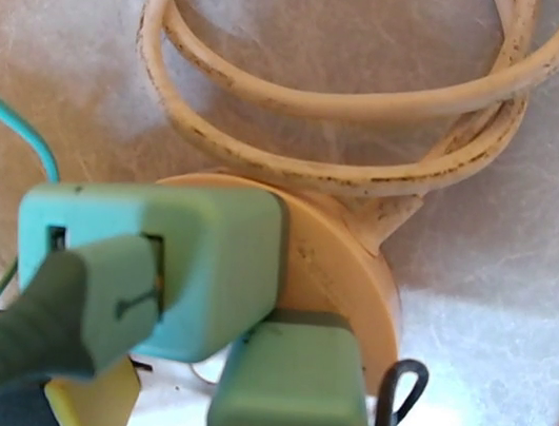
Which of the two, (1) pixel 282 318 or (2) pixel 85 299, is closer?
(2) pixel 85 299

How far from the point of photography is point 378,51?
0.388 ft

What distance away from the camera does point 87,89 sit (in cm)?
14.3

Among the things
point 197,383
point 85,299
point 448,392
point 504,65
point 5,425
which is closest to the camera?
point 85,299

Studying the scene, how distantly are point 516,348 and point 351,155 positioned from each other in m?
0.080

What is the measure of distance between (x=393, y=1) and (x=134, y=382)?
136 mm

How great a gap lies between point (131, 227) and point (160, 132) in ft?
0.247

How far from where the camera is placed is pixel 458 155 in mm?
104

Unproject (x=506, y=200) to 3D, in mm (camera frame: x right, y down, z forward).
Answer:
(65, -4, 116)

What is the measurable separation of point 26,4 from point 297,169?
139 mm

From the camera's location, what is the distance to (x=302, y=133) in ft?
0.419

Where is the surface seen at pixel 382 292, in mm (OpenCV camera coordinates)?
(23, 18, 98)

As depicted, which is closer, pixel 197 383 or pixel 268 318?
pixel 268 318

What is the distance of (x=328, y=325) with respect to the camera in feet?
0.301

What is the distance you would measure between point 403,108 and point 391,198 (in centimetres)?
2.4

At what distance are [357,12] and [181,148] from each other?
68 millimetres

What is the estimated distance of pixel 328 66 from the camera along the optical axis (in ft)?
0.402

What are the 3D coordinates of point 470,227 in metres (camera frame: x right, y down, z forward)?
(0.055, 0.004, 0.119)

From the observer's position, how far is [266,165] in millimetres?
113

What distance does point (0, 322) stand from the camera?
1.81 inches

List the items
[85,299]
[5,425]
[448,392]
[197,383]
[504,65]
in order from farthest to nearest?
[197,383] > [448,392] > [504,65] > [5,425] > [85,299]

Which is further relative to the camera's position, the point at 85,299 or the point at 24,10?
the point at 24,10

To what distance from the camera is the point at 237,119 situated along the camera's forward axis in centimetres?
13.2
